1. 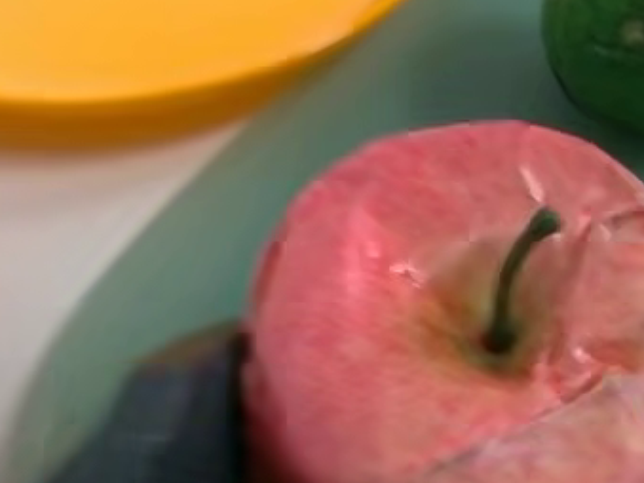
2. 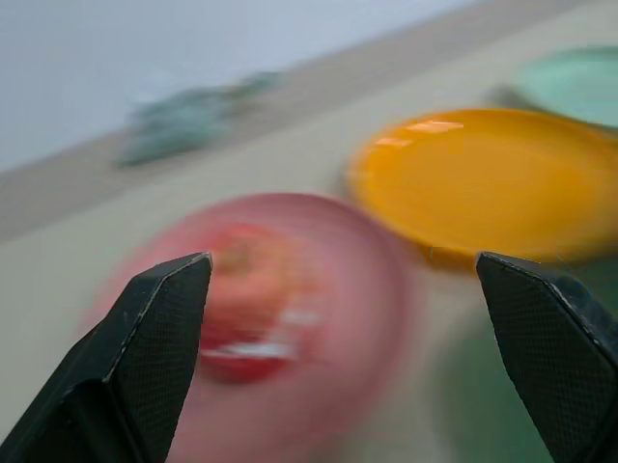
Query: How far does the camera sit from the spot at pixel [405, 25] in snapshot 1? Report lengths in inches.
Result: About 8.6 inches.
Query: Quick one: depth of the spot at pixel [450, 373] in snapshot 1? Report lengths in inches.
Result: Estimated at 2.9 inches.
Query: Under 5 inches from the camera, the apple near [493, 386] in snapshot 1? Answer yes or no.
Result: yes
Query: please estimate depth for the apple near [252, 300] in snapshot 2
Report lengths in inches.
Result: I'd say 9.0 inches.
